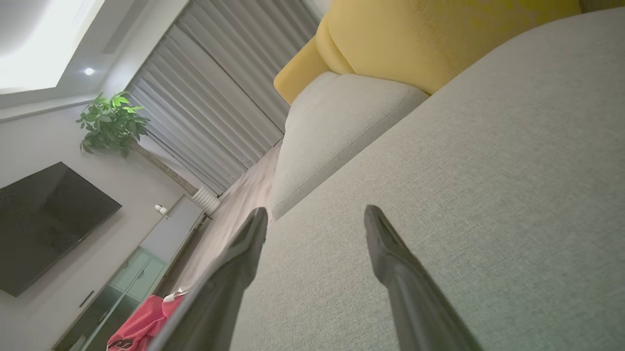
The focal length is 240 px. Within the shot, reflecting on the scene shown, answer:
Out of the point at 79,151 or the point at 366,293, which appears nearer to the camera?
the point at 366,293

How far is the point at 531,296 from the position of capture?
0.142 meters

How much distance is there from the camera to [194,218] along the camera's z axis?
10.070ft

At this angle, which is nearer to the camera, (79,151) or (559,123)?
(559,123)

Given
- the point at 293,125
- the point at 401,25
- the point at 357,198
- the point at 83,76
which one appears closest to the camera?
the point at 357,198

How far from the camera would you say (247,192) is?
2.896 m

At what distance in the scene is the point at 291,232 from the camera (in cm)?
40.4

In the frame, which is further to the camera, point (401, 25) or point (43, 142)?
point (43, 142)

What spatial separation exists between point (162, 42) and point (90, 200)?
2.363m

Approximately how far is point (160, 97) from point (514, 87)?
442.7cm

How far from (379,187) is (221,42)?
3.925 meters

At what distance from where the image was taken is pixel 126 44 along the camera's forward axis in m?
3.157

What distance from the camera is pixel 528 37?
343 mm

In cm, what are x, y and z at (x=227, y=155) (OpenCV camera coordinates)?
(-144.7, -67.7, 409.1)

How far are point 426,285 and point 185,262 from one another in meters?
3.070

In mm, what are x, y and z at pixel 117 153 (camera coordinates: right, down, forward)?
(-2627, -555, 3172)

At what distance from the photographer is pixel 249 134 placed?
3.939 m

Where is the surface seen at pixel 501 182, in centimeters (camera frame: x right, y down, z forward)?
(16.0, -1.1, 20.1)

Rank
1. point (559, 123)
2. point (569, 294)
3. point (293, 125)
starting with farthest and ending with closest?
point (293, 125) → point (559, 123) → point (569, 294)

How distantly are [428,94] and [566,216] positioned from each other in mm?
574

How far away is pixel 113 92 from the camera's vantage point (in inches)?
137.18

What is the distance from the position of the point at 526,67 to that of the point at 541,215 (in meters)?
0.234

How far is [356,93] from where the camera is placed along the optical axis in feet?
2.800
